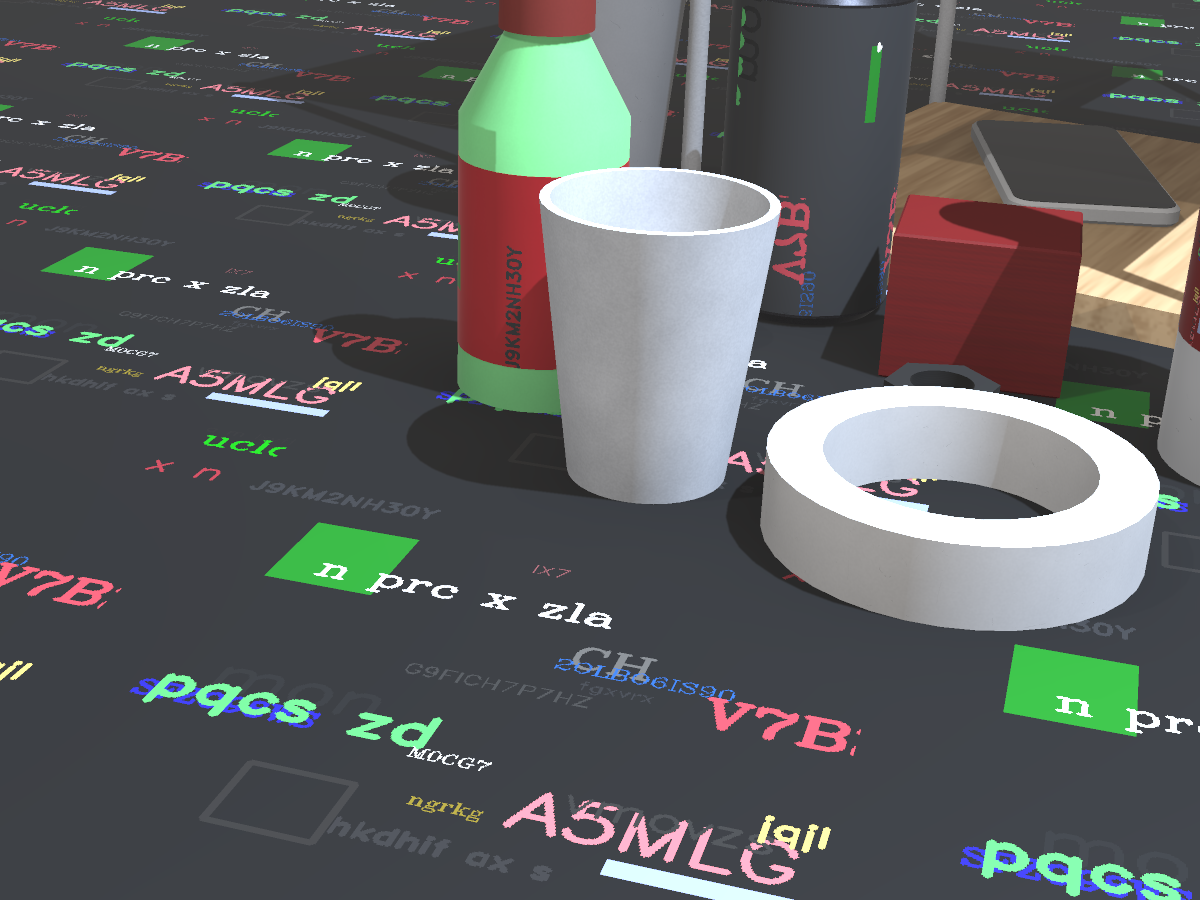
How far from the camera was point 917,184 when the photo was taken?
2.588 ft

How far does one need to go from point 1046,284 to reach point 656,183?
14.4 cm

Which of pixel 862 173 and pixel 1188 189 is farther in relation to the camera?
pixel 1188 189

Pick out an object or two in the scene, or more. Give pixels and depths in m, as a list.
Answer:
- phone (1073, 172): 0.786 m

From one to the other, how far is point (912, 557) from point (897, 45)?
243 mm

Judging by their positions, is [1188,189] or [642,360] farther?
[1188,189]

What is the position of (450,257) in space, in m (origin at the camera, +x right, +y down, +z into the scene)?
(-0.061, -0.078, 0.711)

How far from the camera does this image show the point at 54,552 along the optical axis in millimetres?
469

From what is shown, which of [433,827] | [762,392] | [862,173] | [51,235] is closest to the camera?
[433,827]

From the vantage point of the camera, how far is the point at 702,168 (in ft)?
2.794

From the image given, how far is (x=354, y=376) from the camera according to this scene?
0.591m

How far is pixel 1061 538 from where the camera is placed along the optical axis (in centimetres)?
44.4

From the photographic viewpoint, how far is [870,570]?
45.2 cm

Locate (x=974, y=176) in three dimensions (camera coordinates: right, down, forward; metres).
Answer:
(0.172, -0.126, 0.805)

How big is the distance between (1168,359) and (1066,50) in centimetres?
58.1

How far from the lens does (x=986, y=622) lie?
0.448 m

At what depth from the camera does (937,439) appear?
0.527m

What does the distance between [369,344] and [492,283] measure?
0.267 feet
